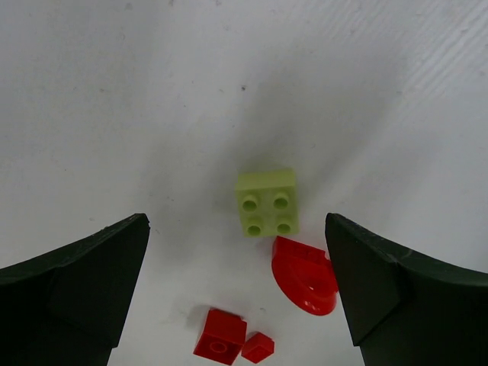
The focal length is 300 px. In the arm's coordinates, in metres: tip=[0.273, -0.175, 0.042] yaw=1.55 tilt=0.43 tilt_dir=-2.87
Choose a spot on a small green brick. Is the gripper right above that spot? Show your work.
Small green brick: pixel (267, 194)
Spot straight below the gripper: (237, 210)
Offset right in the picture ≈ 0.016 m
Offset up in the picture ≈ 0.010 m
Picture right, in the arm's axes = (cos(yaw), sin(yaw)) = (cos(1.55), sin(1.55)) = (0.021, 1.000)
Picture up, in the arm's axes = (-sin(yaw), cos(yaw)) = (-1.000, 0.021)
Move = offset right · picture right + offset up · picture up = 0.016 · (0.021, 1.000) + 0.010 · (-1.000, 0.021) = (-0.010, 0.016) m
Target = tip + move = (0.273, -0.175) + (-0.010, 0.016) = (0.263, -0.159) m
Distance to move = √((-0.010)² + 0.016²) = 0.019 m
Lined up (within 0.02 m)? 0.019 < 0.02, so yes
